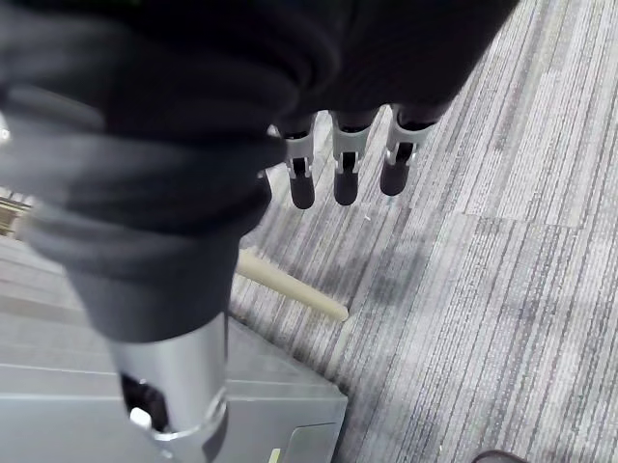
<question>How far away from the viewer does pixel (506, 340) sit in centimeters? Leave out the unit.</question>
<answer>32.1</answer>
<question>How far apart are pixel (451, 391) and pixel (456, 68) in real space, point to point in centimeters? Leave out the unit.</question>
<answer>34.9</answer>
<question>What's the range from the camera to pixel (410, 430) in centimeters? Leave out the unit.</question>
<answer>33.6</answer>
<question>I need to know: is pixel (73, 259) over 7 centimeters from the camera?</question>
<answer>no</answer>
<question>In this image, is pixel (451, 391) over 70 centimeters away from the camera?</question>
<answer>no</answer>
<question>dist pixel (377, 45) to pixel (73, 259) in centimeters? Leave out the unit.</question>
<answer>7.1</answer>
